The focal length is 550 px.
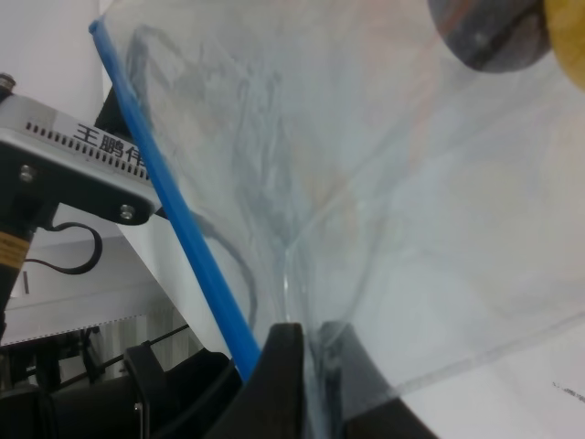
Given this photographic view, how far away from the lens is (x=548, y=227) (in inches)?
8.62

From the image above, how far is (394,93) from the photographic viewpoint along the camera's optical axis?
10.96 inches

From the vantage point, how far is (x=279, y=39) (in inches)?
13.93

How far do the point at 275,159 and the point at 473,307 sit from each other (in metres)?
0.145

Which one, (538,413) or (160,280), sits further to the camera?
(160,280)

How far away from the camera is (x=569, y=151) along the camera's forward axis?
0.210 metres

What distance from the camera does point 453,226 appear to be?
0.255 m

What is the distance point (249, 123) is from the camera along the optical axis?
35.2 centimetres

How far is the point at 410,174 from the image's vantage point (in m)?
0.272

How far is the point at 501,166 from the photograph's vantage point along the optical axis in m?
0.232

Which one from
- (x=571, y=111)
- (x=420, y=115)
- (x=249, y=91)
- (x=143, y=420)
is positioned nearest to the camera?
(x=571, y=111)

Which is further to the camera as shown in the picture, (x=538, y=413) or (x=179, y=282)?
(x=179, y=282)

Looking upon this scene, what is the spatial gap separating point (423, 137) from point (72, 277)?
5.363 feet

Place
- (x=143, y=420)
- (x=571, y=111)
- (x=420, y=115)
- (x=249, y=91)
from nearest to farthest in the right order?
(x=571, y=111)
(x=420, y=115)
(x=249, y=91)
(x=143, y=420)

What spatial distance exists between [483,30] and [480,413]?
0.174 m

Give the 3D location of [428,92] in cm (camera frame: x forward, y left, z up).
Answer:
(26.0, -6.5, 6.1)

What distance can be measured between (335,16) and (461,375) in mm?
205

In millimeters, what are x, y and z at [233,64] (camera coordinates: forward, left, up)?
(378, 39, 108)

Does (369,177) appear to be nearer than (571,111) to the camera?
No

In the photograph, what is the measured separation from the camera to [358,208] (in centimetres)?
29.5

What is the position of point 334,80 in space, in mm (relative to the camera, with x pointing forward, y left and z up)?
(316, -25, 81)

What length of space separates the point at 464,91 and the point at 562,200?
6.3 centimetres

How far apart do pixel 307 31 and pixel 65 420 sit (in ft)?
1.675
